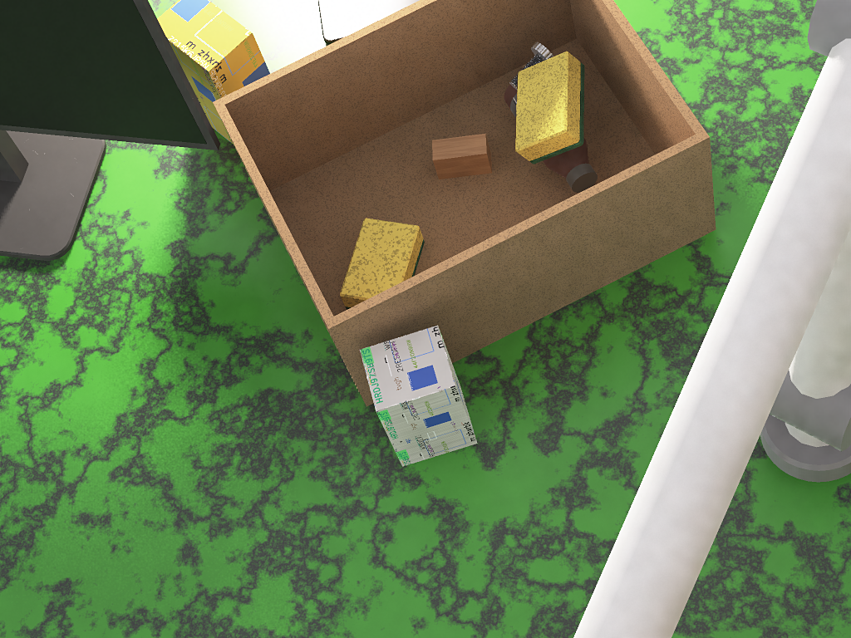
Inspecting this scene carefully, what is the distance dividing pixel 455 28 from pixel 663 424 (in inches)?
18.48

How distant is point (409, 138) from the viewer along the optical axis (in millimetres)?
1905

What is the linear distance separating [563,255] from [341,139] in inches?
12.78

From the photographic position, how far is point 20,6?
1.620 m

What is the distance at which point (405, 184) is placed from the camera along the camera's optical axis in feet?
6.161

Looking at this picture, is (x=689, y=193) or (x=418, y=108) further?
(x=418, y=108)

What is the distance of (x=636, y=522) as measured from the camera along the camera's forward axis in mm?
1208

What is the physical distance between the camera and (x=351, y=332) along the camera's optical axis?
1639 millimetres

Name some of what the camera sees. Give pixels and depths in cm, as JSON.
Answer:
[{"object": "block", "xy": [461, 156], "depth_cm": 183.6}, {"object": "box", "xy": [418, 395], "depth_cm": 161.1}]

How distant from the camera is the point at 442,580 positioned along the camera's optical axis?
1662 mm

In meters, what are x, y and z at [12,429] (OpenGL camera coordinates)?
(-0.432, -0.115, -1.826)

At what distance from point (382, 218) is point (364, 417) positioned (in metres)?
0.232

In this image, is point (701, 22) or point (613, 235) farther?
point (701, 22)

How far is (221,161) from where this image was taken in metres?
1.940

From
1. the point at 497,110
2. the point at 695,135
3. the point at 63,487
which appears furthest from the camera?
the point at 497,110

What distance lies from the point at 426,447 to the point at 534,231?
0.784 feet

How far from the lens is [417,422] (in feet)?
5.418

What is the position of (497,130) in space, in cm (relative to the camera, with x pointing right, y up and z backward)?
(7.8, 20.4, -189.0)
